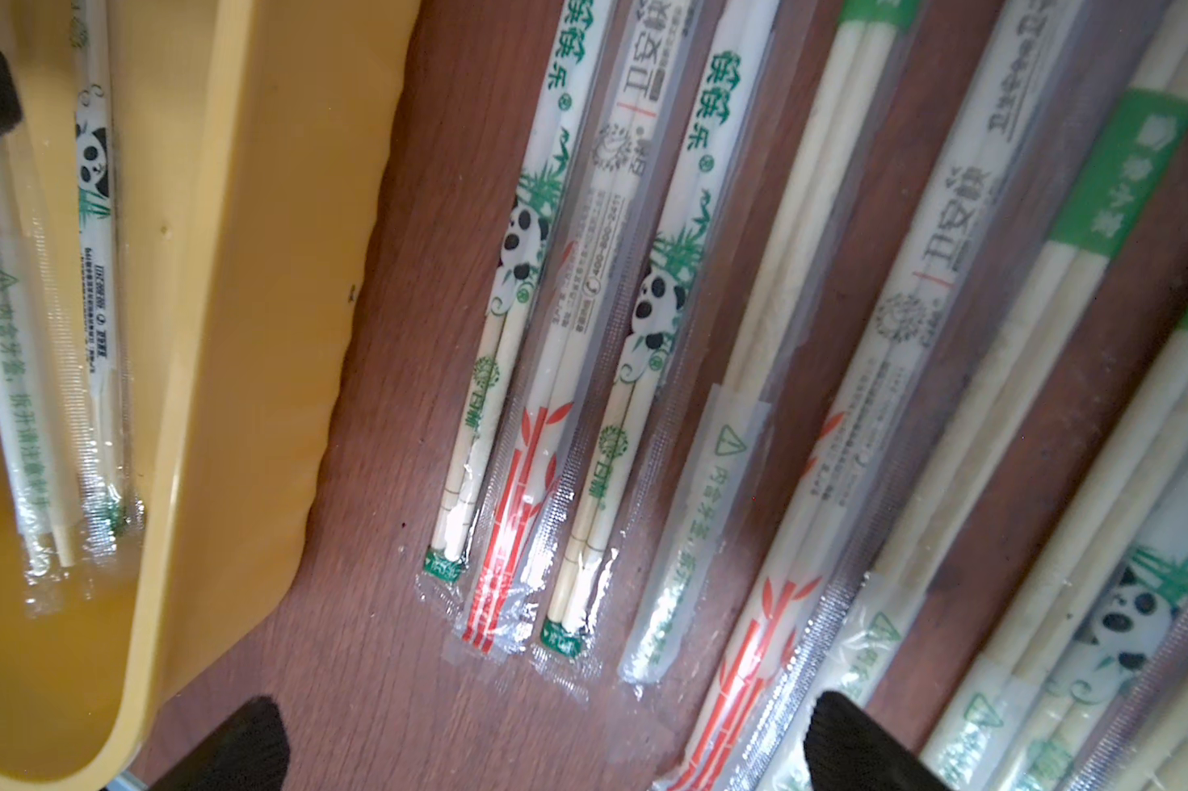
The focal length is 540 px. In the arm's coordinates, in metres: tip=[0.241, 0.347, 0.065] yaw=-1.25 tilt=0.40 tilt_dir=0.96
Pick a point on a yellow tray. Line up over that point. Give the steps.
Yellow tray: pixel (260, 35)
Spot straight below the gripper: (606, 597)
Error right in the image ≈ -0.046 m
Error up in the image ≈ 0.107 m
Image right, in the arm's axes = (cos(yaw), sin(yaw)) = (cos(-1.25), sin(-1.25)) = (0.315, -0.949)
Image up, in the arm's axes = (-sin(yaw), cos(yaw)) = (0.949, 0.315)
Move = error right × image right + error up × image up = -0.046 × (0.315, -0.949) + 0.107 × (0.949, 0.315) = (0.087, 0.077) m
New position = tip + move = (0.241, 0.347) + (0.087, 0.077) = (0.328, 0.424) m
Distance to move = √(0.087² + 0.077²) = 0.116 m
Lined up before the move (within 0.02 m)? 0.116 ≥ 0.02, so no
